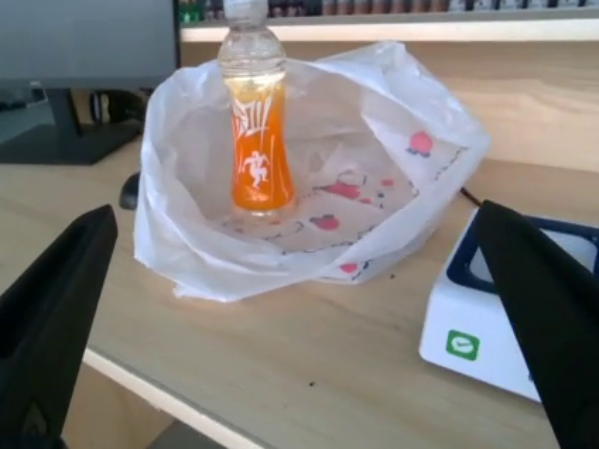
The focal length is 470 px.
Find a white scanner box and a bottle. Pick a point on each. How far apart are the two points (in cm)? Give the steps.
White scanner box: at (469, 343), depth ≈ 28.7 cm
Bottle: at (253, 54), depth ≈ 43.7 cm
Offset across the image ≈ 27.4 cm
Depth offset = 43.7 − 28.7 = 15.0 cm
Total distance = √(offset across the image² + depth offset²) = √(27.4² + 15.0²) = 31.2 cm
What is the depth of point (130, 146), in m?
0.804
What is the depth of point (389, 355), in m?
0.330
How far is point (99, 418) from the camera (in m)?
1.215
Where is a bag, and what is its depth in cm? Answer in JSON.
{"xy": [387, 143], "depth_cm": 51.7}
